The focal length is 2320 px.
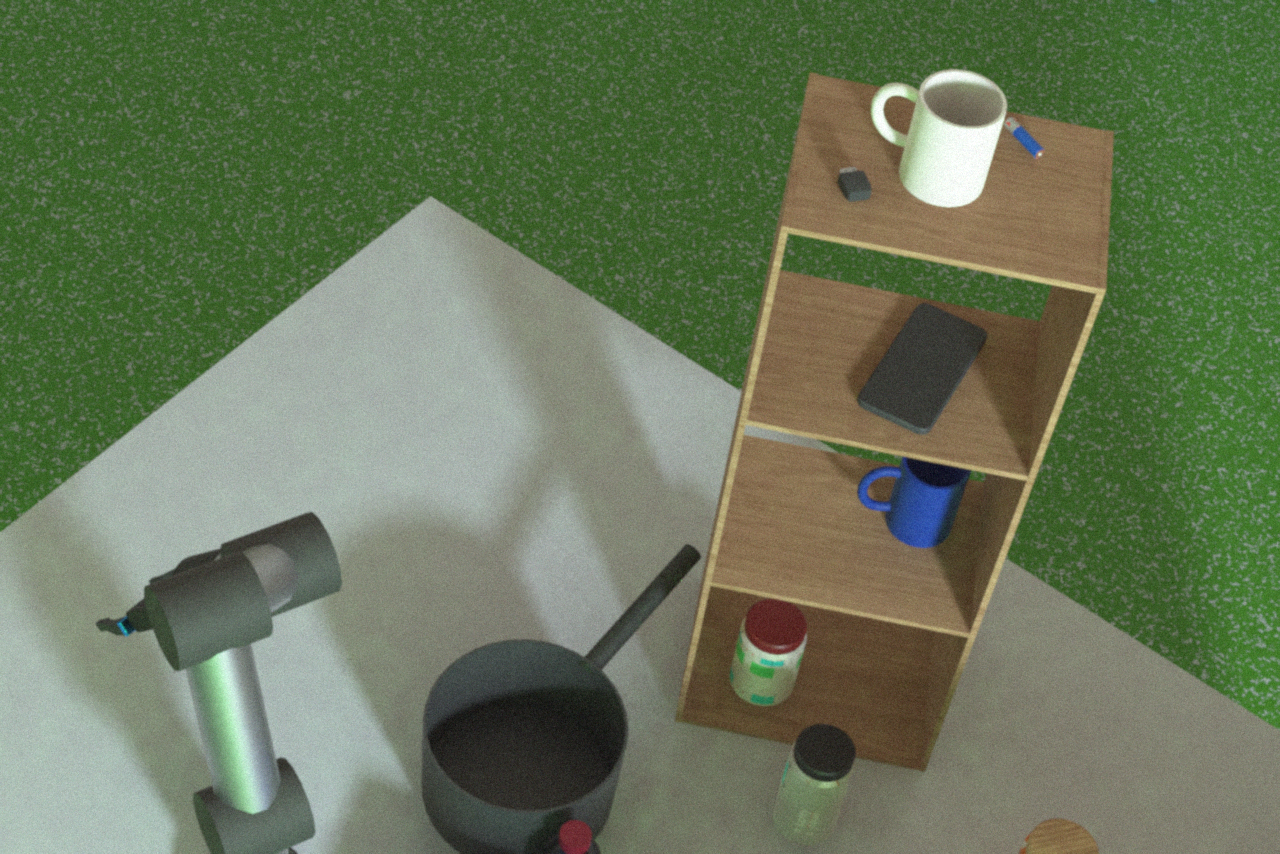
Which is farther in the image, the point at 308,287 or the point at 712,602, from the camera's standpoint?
the point at 308,287

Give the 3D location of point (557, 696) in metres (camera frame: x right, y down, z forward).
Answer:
(-0.084, 0.276, 2.367)

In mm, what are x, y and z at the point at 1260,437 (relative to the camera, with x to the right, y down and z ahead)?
(984, 17, 3670)

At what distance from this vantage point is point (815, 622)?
8.198 feet

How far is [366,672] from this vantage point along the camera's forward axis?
2402mm

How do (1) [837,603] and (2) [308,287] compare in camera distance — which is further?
(2) [308,287]

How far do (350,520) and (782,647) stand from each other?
20.13 inches

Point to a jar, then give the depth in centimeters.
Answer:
[768,652], 234.7 centimeters

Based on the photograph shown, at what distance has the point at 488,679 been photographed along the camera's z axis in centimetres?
234.4

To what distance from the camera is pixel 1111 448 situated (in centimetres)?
362.1

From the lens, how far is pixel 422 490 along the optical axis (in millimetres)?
2566

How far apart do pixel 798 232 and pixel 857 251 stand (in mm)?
2003

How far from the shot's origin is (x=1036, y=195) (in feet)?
6.280

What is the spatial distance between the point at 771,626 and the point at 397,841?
1.417 ft

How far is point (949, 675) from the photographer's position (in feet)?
7.554

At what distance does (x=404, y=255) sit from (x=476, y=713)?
66.3 centimetres

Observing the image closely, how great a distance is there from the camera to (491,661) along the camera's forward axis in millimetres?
2322

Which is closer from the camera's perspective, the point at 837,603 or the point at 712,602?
the point at 837,603
